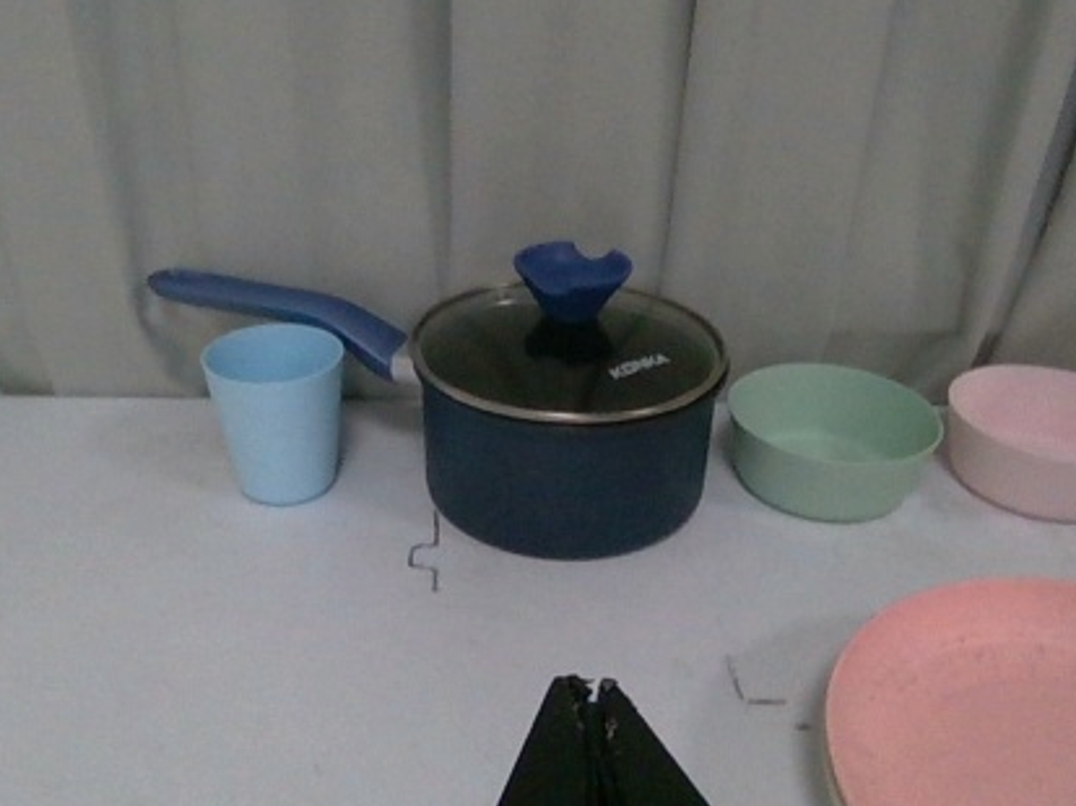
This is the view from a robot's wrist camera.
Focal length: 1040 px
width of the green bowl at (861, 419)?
Close to 11.3 cm.

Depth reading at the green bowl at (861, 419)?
The green bowl at (861, 419) sits about 62.8 cm away.

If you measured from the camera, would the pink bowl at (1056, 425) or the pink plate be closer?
The pink plate.

